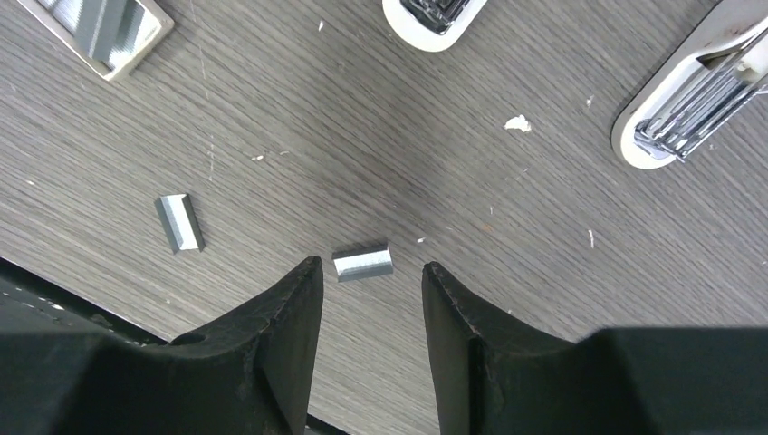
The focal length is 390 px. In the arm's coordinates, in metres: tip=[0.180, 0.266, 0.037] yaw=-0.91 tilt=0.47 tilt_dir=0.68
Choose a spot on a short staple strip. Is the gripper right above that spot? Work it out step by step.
Short staple strip: at (363, 261)
Where the gripper would land: (373, 237)
Error right in the image ≈ -0.004 m
Error up in the image ≈ -0.011 m
Image right, in the arm's axes = (cos(yaw), sin(yaw)) = (cos(-0.91), sin(-0.91)) = (0.614, -0.790)
Image up, in the arm's axes = (-sin(yaw), cos(yaw)) = (0.790, 0.614)
Move = error right · image right + error up · image up = -0.004 · (0.614, -0.790) + (-0.011) · (0.790, 0.614) = (-0.011, -0.004) m
Target = tip + move = (0.180, 0.266) + (-0.011, -0.004) = (0.169, 0.262) m
Length of the move = √((-0.011)² + (-0.004)²) = 0.012 m
Lined up (within 0.02 m)? 0.012 < 0.02, so yes
